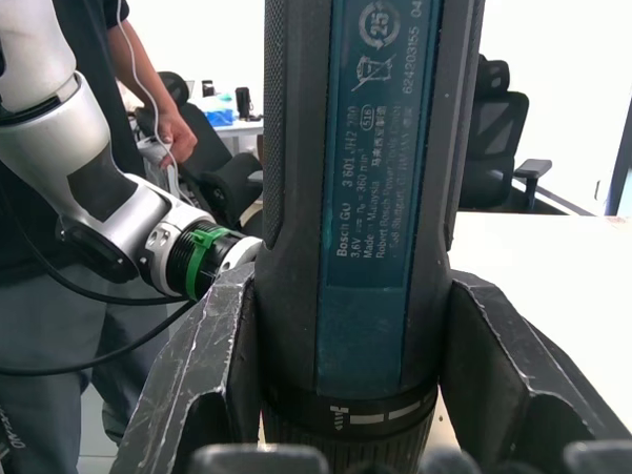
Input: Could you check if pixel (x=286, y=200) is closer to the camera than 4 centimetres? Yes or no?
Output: no
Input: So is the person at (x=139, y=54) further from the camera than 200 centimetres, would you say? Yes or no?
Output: no
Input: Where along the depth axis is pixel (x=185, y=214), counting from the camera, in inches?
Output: 11.1 inches
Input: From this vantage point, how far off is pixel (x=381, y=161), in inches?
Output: 2.4 inches
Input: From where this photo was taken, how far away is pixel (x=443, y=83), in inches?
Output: 2.4 inches
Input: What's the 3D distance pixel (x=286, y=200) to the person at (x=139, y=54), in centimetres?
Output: 88.7 centimetres
